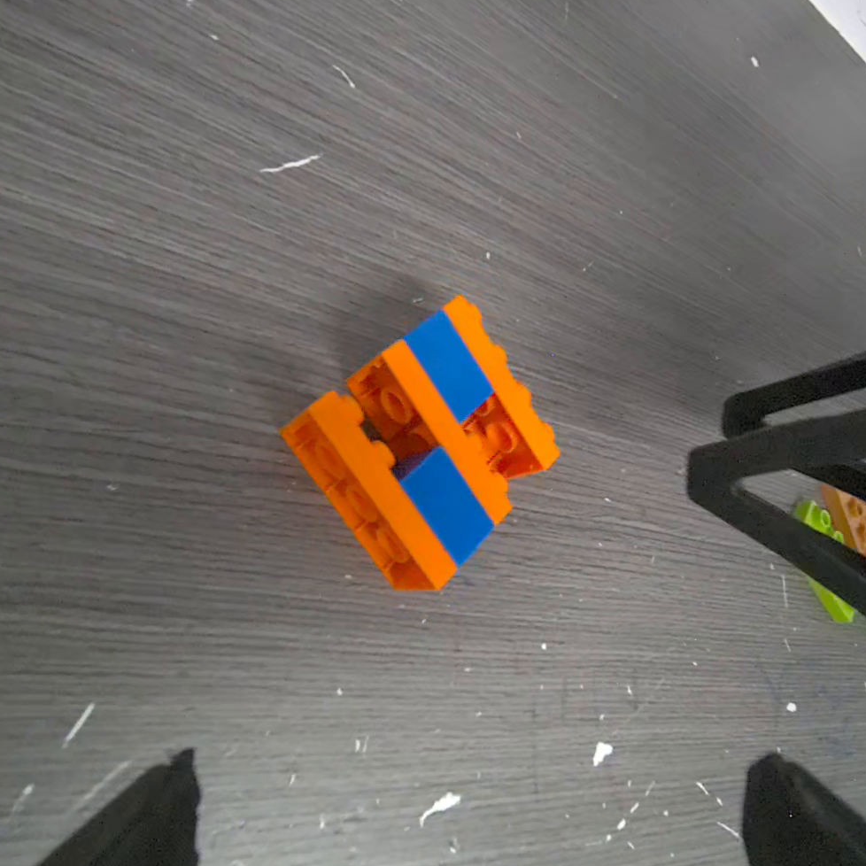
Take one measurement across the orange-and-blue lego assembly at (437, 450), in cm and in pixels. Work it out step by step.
True size ≈ 6.3 cm
Edges: (372, 361), (494, 527)
Size in the image = sqrt((494 - 372)^2 + (527 - 361)^2) = 206 px
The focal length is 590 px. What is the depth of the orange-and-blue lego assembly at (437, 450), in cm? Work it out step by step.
Distance from the camera = focal length * true size / size in the image = 590 * 6.3 / 206 = 18.0 cm
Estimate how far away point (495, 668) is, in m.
0.223
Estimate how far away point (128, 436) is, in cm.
17.0
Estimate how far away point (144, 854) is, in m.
0.082
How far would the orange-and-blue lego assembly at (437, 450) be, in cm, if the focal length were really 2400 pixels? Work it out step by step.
Distance from the camera = focal length * true size / size in the image = 2400 * 6.3 / 206 = 73.4 cm
